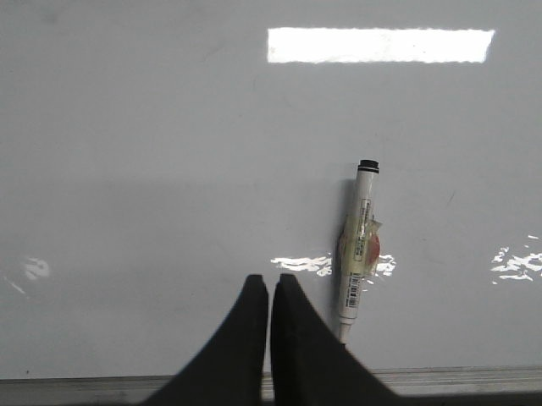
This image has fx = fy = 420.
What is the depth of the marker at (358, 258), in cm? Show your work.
Actual size ≈ 10.6 cm
Opposite edges: (358, 311), (360, 162)
Apparent size = sqrt((360 - 358)^2 + (311 - 162)^2) = 149 px
Depth = focal length * actual size / apparent size = 420 * 10.6 / 149 = 29.9 cm
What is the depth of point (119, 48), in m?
0.315
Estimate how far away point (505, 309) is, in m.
0.326
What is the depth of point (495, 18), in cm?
33.8
